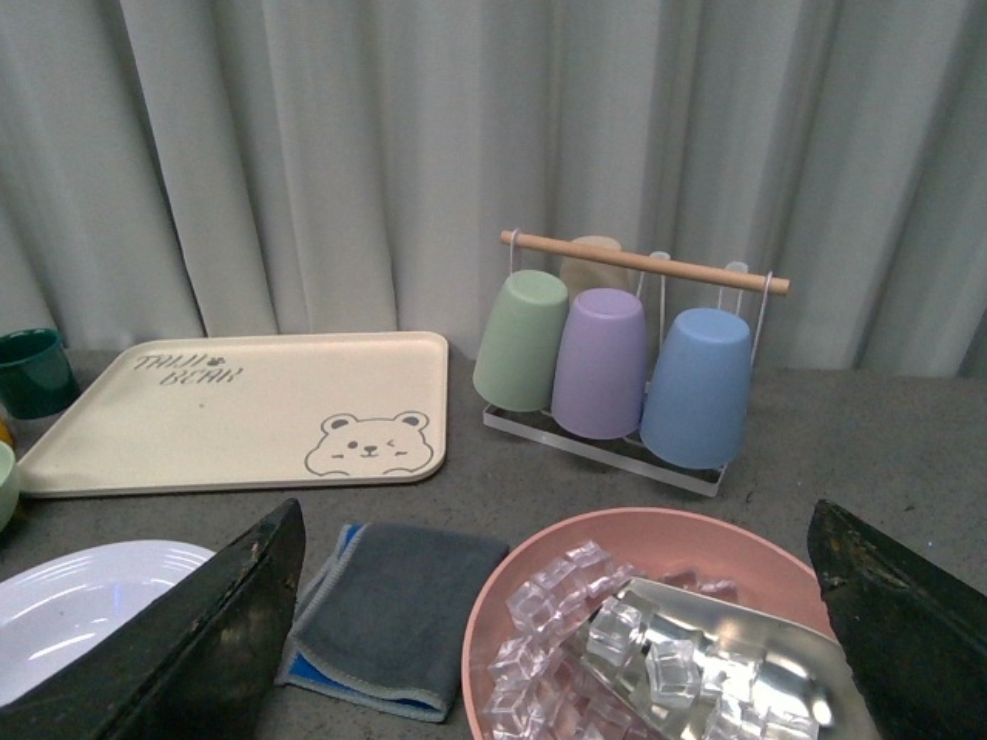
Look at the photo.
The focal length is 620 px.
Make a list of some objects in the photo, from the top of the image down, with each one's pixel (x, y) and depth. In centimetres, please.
purple cup: [602, 366]; 46.9 cm
green cup: [514, 370]; 51.6 cm
green cup: [37, 380]; 61.6 cm
blue cup: [697, 400]; 44.0 cm
cream bear tray: [318, 410]; 62.8 cm
cup drying rack: [628, 454]; 54.6 cm
green cup: [10, 487]; 47.6 cm
clear ice cube: [596, 565]; 35.1 cm
clear ice cube: [560, 578]; 34.2 cm
pink round tray: [770, 580]; 33.6 cm
clear ice cube: [532, 609]; 33.0 cm
white plate: [54, 612]; 39.7 cm
dark gray cloth: [381, 625]; 39.3 cm
clear ice cube: [614, 631]; 31.4 cm
clear ice cube: [520, 659]; 31.6 cm
clear ice cube: [673, 672]; 29.5 cm
clear ice cube: [731, 672]; 28.8 cm
clear ice cube: [508, 708]; 29.2 cm

